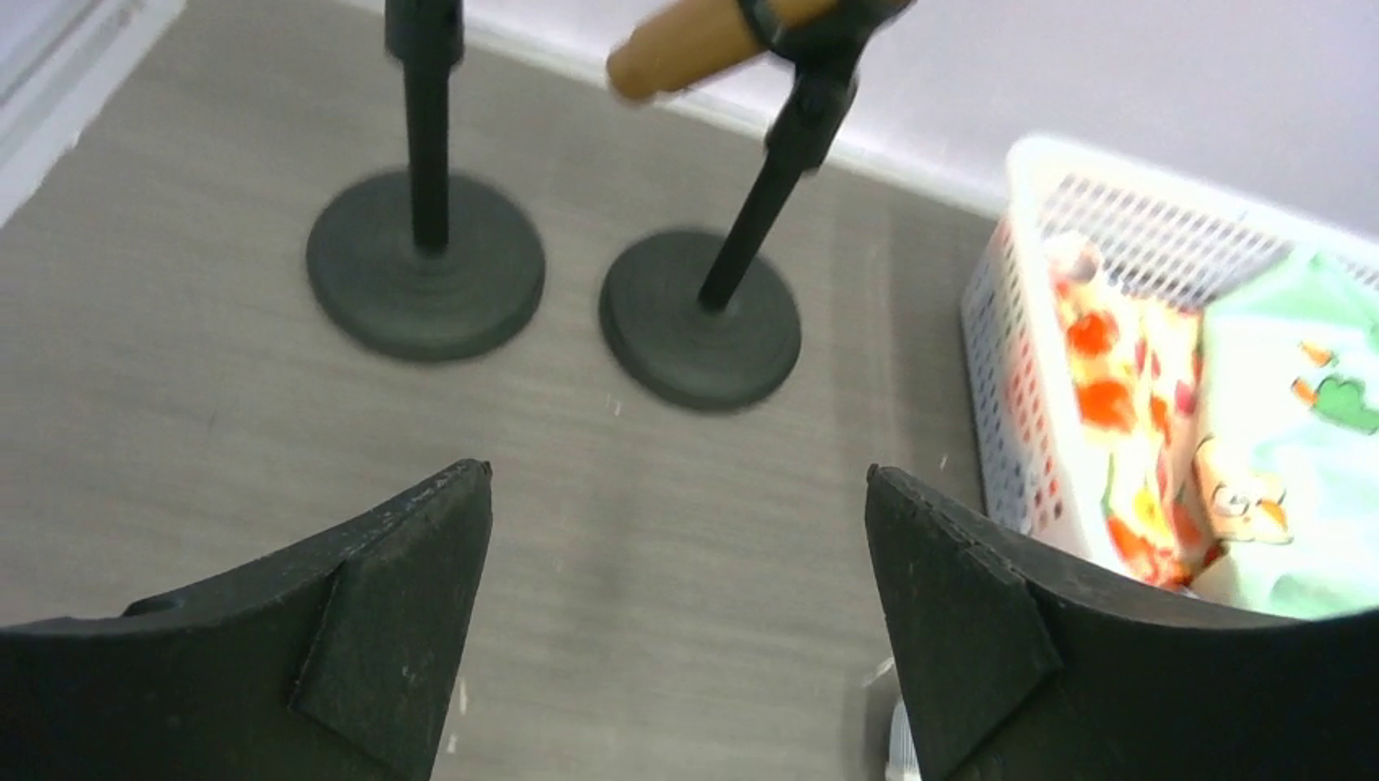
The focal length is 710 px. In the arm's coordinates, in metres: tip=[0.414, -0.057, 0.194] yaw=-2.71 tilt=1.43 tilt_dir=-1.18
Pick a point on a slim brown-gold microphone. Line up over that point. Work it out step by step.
Slim brown-gold microphone: pixel (691, 41)
Going straight down, the gripper lands at: (559, 646)
Gap right in the image ≈ 0.007 m
Gap up in the image ≈ 0.180 m
Image right, in the arm's axes = (cos(yaw), sin(yaw)) = (cos(-2.71), sin(-2.71)) = (-0.908, -0.418)
Image up, in the arm's axes = (-sin(yaw), cos(yaw)) = (0.418, -0.908)
Move = gap right × image right + gap up × image up = 0.007 × (-0.908, -0.418) + 0.180 × (0.418, -0.908) = (0.069, -0.166) m
New position = tip + move = (0.414, -0.057) + (0.069, -0.166) = (0.483, -0.223) m
Distance to move = √(0.069² + (-0.166)²) = 0.180 m
Lined up to begin with (within 0.02 m)? 0.180 ≥ 0.02, so no
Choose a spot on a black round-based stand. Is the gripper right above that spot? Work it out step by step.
Black round-based stand: pixel (700, 334)
Going straight down, the gripper lands at: (559, 646)
Gap right in the image ≈ 0.054 m
Gap up in the image ≈ 0.153 m
Image right, in the arm's axes = (cos(yaw), sin(yaw)) = (cos(-2.71), sin(-2.71)) = (-0.908, -0.418)
Image up, in the arm's axes = (-sin(yaw), cos(yaw)) = (0.418, -0.908)
Move = gap right × image right + gap up × image up = 0.054 × (-0.908, -0.418) + 0.153 × (0.418, -0.908) = (0.015, -0.161) m
New position = tip + move = (0.414, -0.057) + (0.015, -0.161) = (0.429, -0.218) m
Distance to move = √(0.015² + (-0.161)²) = 0.162 m
Lined up (within 0.02 m)? 0.162 ≥ 0.02, so no
